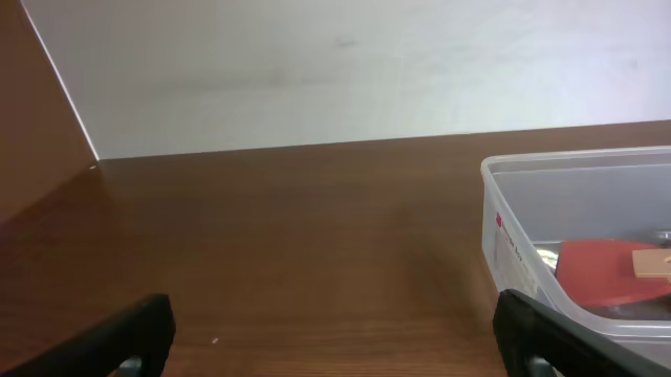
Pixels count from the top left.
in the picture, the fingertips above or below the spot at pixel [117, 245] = below
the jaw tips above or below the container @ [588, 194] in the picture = below
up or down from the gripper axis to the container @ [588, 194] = down
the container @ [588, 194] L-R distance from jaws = right 23.4 centimeters
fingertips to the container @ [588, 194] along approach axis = 21.0 centimeters
